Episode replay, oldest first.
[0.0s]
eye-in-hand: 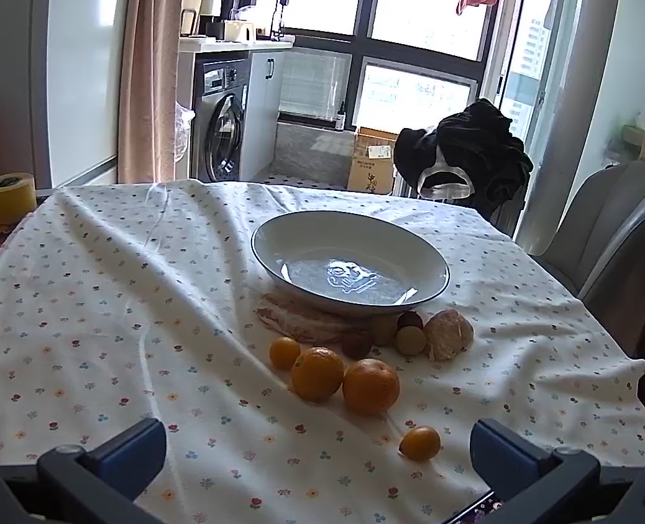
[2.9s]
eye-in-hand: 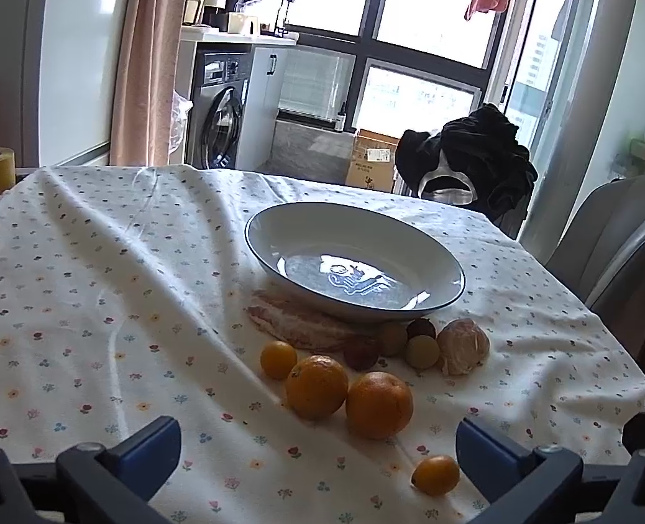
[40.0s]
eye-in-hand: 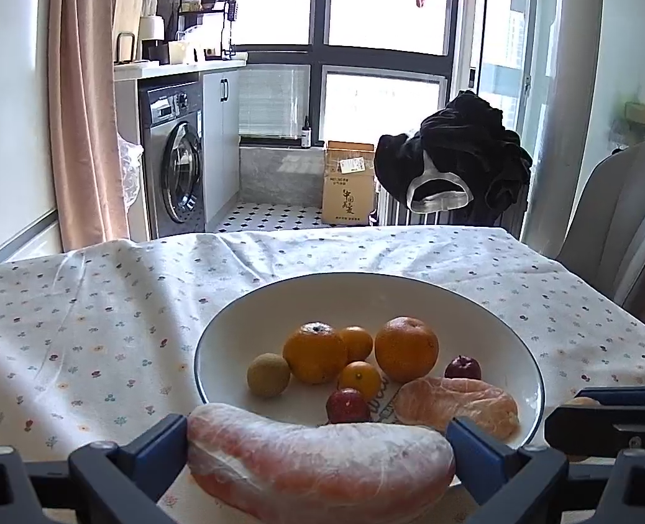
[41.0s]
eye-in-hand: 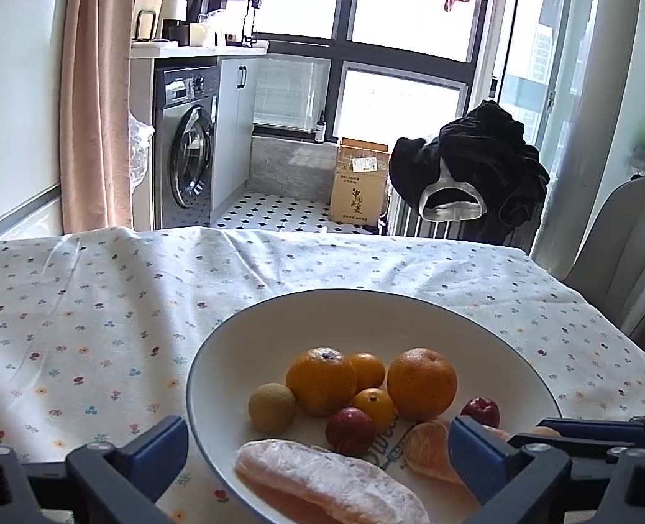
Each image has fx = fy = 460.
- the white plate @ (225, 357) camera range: 0.252m
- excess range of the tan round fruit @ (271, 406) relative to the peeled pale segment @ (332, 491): 0.054m
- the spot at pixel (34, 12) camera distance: 0.763m
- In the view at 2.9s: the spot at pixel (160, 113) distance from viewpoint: 1.344m
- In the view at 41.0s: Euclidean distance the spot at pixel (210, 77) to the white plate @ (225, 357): 1.917m
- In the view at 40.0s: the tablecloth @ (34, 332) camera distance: 0.323m
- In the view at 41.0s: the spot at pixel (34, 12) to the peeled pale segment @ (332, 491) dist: 1.087m
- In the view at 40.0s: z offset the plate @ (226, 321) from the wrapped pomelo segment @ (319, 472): 0.172m
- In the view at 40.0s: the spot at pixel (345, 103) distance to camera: 2.815m
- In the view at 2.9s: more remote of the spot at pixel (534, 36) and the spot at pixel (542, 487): The spot at pixel (534, 36)
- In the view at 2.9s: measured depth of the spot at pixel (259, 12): 2.621m
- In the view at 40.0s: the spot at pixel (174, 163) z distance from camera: 1.791m
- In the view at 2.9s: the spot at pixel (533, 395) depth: 0.332m
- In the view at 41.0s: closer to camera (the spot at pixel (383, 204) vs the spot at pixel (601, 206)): The spot at pixel (601, 206)
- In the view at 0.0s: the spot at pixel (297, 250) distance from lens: 0.517m
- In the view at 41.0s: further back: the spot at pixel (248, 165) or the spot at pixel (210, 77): The spot at pixel (248, 165)
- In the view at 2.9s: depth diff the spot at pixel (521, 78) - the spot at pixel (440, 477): 1.855m
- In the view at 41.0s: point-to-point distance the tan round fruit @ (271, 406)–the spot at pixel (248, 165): 2.746m
